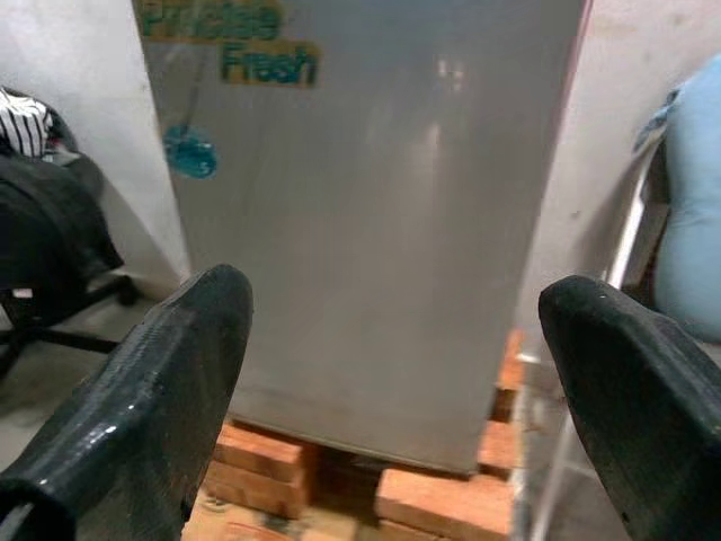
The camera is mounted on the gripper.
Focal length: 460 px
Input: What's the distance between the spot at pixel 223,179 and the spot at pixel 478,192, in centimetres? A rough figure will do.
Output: approximately 29 centimetres
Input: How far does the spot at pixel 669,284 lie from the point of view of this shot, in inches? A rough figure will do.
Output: approximately 28 inches
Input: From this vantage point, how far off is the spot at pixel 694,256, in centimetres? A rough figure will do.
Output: approximately 68 centimetres
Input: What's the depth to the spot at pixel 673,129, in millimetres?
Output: approximately 688 millimetres
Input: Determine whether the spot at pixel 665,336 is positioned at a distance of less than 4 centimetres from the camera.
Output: no
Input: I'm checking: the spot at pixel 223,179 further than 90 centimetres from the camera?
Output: no
